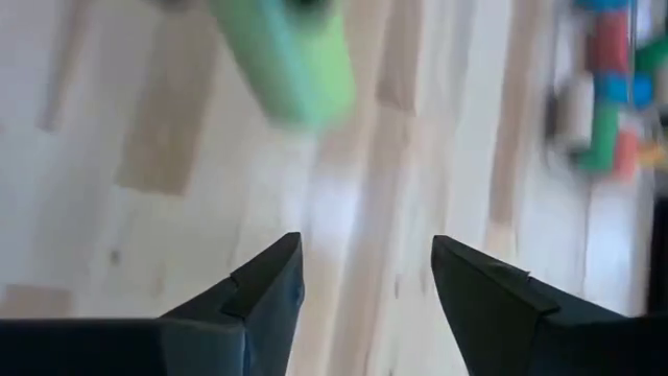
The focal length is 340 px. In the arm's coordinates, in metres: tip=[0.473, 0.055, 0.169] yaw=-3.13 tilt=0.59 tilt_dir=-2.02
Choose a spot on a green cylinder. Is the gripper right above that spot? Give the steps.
Green cylinder: pixel (597, 158)
Where the gripper would land: (294, 246)
Offset right in the picture ≈ 0.299 m
Offset up in the picture ≈ 0.087 m
Picture right, in the arm's axes = (cos(yaw), sin(yaw)) = (cos(-3.13), sin(-3.13)) = (-1.000, -0.012)
Picture up, in the arm's axes = (-sin(yaw), cos(yaw)) = (0.012, -1.000)
Move = offset right * picture right + offset up * picture up = 0.299 * (-1.000, -0.012) + 0.087 * (0.012, -1.000) = (-0.298, -0.091) m
Goal = tip + move = (0.473, 0.055) + (-0.298, -0.091) = (0.175, -0.036) m
Distance to move = sqrt((-0.298)^2 + (-0.091)^2) = 0.312 m
Lined up (within 0.02 m)? 0.312 >= 0.02, so no
